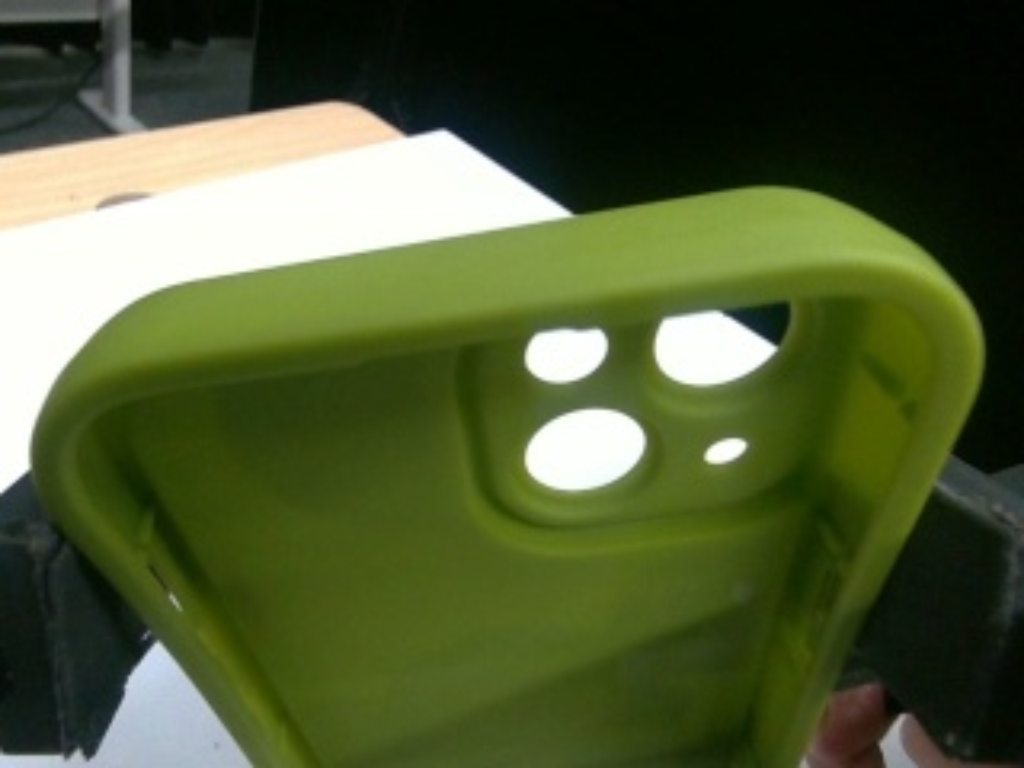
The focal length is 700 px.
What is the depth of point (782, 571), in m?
0.09
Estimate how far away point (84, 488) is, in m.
0.06
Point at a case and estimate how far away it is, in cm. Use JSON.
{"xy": [414, 529], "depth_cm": 7.8}
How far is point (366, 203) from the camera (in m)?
0.43
